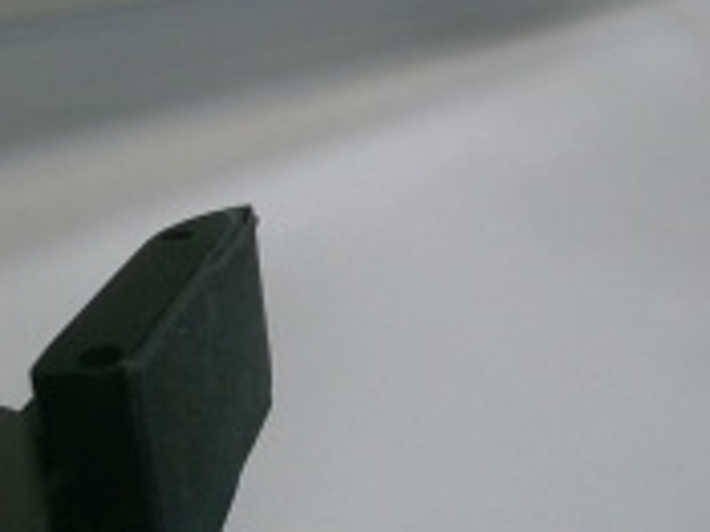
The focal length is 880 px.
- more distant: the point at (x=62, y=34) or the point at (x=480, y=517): the point at (x=62, y=34)
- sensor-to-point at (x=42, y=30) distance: 275 millimetres
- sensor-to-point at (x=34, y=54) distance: 269 millimetres
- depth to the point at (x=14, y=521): 66 millimetres
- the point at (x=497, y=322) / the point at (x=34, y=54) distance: 157 millimetres
